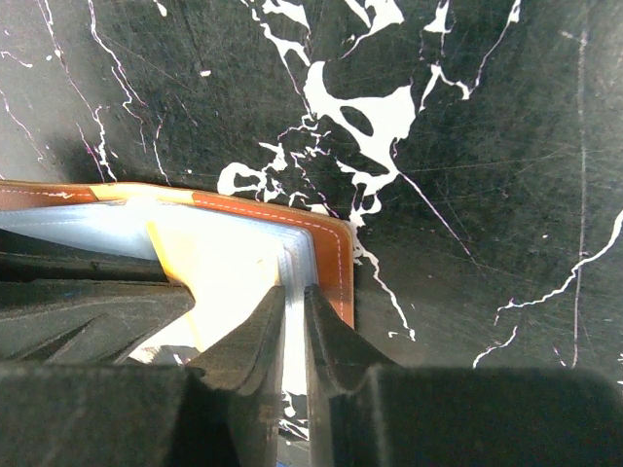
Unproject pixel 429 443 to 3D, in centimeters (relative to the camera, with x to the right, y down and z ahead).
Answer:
(0.9, 1.5, 3.0)

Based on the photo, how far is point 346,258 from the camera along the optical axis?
137 mm

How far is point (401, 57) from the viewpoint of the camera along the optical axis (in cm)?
9.0

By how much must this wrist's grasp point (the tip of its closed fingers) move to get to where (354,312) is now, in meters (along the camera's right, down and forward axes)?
(0.023, 0.009, 0.011)

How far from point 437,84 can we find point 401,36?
13mm

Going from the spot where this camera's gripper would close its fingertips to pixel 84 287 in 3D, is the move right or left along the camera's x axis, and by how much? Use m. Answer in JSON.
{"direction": "left", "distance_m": 0.073}

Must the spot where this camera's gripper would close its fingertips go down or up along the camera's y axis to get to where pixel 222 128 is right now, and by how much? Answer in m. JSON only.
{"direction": "up", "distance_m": 0.051}

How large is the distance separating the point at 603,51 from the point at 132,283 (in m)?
0.155

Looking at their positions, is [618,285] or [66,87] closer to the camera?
[618,285]

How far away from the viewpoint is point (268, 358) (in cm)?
9.2

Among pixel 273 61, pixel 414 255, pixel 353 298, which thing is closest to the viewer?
pixel 273 61

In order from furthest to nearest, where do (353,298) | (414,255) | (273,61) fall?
(353,298) → (414,255) → (273,61)

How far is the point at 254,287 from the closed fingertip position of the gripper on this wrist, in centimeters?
1.8

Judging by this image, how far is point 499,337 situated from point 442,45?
0.094 m

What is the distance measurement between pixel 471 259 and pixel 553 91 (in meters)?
0.050

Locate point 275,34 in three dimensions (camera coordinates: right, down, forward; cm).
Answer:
(-0.8, -4.6, 9.7)

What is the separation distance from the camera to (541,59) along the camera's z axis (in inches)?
3.18

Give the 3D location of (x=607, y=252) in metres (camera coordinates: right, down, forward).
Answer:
(0.071, 0.005, 0.102)

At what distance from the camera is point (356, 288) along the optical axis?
149 mm

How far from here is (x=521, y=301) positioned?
12.3 centimetres

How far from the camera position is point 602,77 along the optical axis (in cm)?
7.9

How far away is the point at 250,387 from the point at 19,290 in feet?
0.342

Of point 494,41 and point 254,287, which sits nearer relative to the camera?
point 494,41

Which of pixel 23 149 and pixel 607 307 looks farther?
pixel 23 149

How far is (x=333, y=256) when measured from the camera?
13.7 centimetres

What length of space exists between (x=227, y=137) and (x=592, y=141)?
0.298ft

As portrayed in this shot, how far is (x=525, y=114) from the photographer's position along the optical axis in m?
0.089
